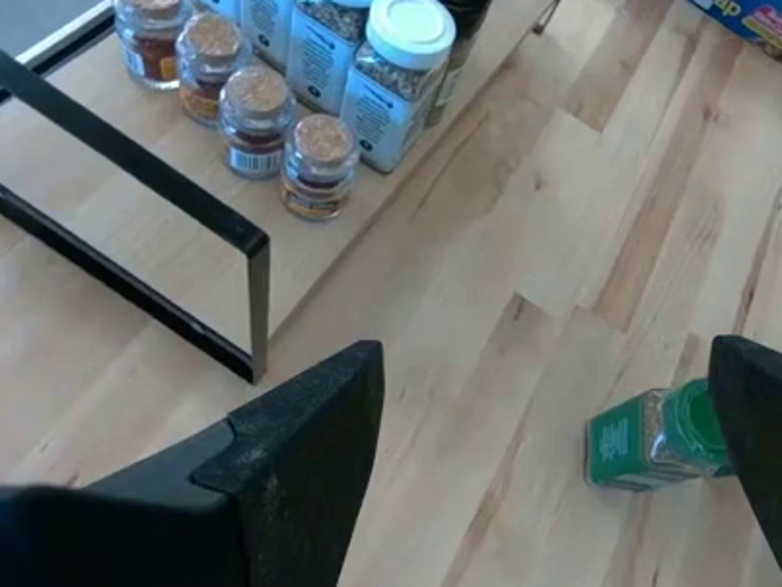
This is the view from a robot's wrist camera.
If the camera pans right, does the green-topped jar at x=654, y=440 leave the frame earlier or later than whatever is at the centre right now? later
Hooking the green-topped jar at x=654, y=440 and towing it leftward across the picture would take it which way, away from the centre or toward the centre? toward the centre
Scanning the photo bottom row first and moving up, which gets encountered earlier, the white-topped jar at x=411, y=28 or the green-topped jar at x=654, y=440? the green-topped jar
